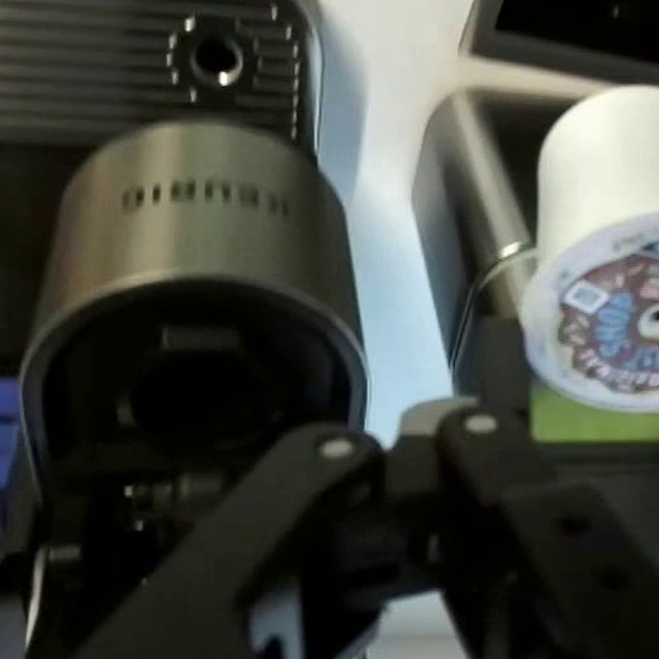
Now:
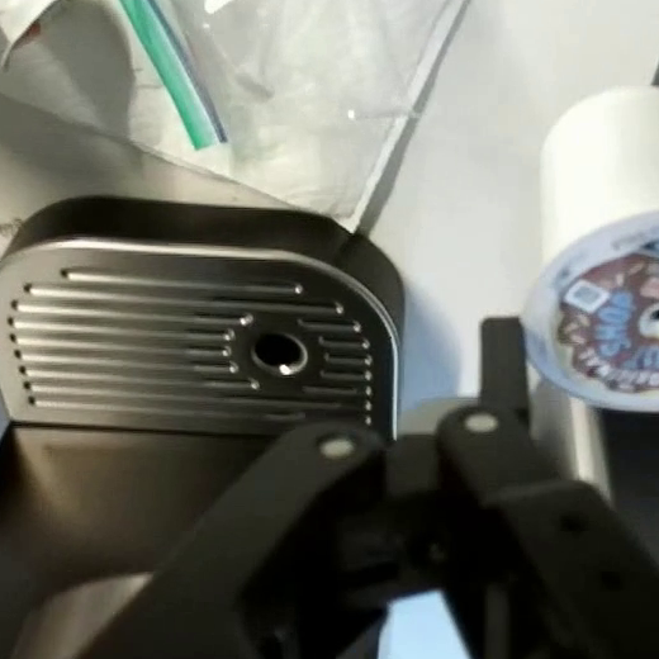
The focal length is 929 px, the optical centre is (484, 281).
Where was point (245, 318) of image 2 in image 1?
[188, 22]
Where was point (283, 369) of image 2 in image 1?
[220, 77]
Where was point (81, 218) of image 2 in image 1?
out of view
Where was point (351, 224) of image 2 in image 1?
out of view
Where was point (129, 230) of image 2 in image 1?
out of view
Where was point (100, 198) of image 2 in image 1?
out of view
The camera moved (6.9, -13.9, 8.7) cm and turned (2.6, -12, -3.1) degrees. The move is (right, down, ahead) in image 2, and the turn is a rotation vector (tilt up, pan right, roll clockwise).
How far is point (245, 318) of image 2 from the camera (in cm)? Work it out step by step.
Match in image 1: (188, 22)
Lens distortion: small
With the camera's turn undone = (188, 22) rotated by (-2.6, 12, 3.1) degrees = (406, 67)
Shift in y = 67 − 318 = -251 px
Pixels from centre = 67 − 281 = -214 px
Depth = (focal length × move down − pixels from centre × move ahead) ÷ shift = (929 × (-13.9) − (-214) × 8.7) ÷ (-251) = (-12913.1 − (-1861.8)) ÷ (-251) = -11051.3 ÷ (-251) = 44.0 cm
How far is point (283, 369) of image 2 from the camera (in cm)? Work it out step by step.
Match in image 1: (220, 77)
Lens distortion: small
With the camera's turn undone = (220, 77) rotated by (-2.6, 12, 3.1) degrees = (432, 119)
Shift in y = 119 − 369 = -250 px
Pixels from centre = 119 − 281 = -162 px
Depth = (focal length × move down − pixels from centre × move ahead) ÷ shift = (929 × (-13.9) − (-162) × 8.7) ÷ (-250) = (-12913.1 − (-1409.4)) ÷ (-250) = -11503.7 ÷ (-250) = 46.0 cm
